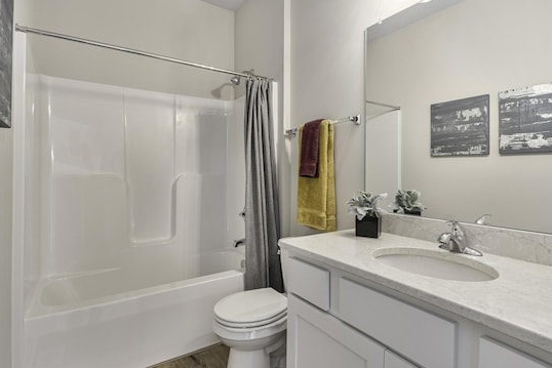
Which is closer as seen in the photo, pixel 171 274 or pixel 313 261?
pixel 313 261

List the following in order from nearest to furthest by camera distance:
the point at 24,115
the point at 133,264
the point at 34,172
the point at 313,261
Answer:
the point at 313,261
the point at 24,115
the point at 34,172
the point at 133,264

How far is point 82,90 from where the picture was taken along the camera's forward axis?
2.16 m

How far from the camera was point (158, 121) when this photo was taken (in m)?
2.44

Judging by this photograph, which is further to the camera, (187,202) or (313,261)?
(187,202)

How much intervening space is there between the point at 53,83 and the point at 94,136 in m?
0.44

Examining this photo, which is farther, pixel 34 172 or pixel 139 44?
pixel 139 44

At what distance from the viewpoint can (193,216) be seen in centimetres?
257

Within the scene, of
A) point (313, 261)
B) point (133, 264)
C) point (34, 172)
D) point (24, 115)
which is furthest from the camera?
point (133, 264)

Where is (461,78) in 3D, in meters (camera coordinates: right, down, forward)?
(0.76, -0.43, 1.10)

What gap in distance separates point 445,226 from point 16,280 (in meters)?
1.98

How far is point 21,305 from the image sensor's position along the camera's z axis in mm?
1388

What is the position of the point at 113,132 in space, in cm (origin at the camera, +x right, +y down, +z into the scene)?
(-131, -42, 228)

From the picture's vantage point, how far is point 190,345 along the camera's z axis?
1.80 m

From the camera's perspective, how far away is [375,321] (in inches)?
32.7

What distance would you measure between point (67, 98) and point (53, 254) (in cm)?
114

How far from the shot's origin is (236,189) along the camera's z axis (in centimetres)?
260

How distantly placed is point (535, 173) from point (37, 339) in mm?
2271

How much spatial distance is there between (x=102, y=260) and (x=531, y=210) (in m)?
2.60

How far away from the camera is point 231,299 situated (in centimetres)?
160

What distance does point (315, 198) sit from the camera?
1704mm

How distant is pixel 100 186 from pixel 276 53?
1.72 m

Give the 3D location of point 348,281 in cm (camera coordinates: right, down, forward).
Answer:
(24, 32, 93)
